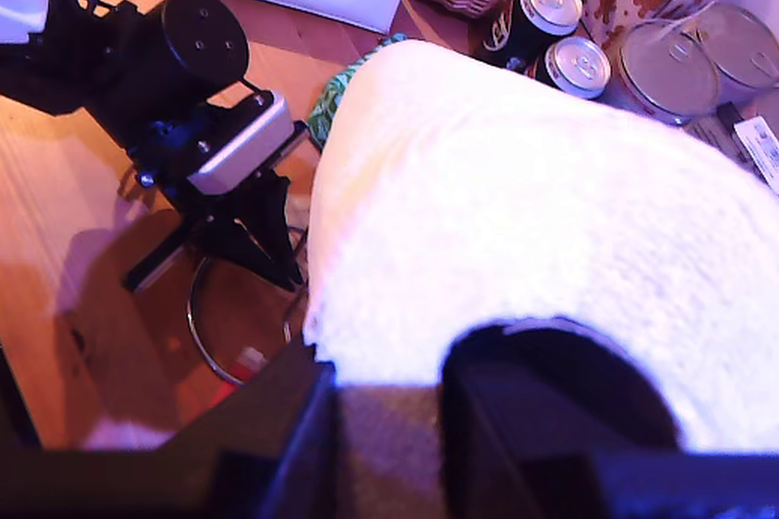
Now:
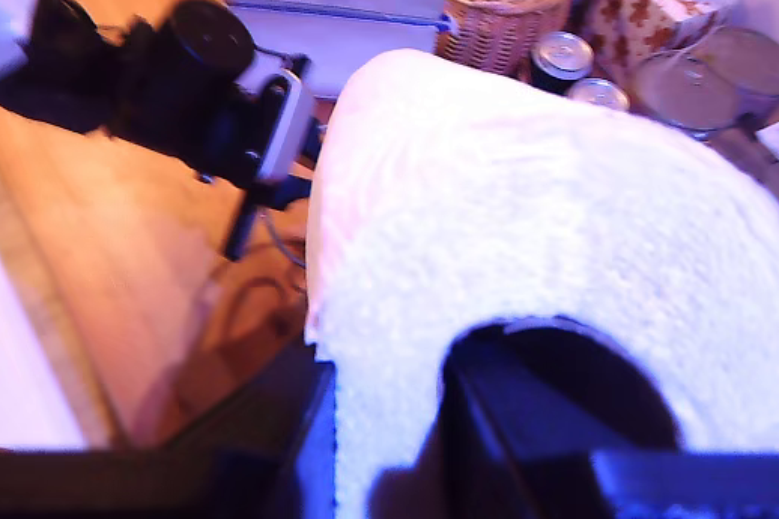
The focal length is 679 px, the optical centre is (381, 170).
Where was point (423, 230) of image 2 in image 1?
moved
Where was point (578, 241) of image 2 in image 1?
moved
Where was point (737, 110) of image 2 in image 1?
[718, 98]
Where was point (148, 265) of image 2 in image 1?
[48, 170]
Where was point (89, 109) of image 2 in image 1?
moved
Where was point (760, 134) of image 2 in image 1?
[737, 128]
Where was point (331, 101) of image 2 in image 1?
[286, 7]
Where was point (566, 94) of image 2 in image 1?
[550, 53]
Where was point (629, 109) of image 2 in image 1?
[609, 77]
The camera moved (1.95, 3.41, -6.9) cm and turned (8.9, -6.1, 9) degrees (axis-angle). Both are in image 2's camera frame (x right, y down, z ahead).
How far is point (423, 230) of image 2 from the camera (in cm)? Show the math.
In image 1: it moved, so can't triangulate
Depth by eye ≈ 9.0 cm
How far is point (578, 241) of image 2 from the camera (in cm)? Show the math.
In image 1: it moved, so can't triangulate
Depth by eye ≈ 8.9 cm
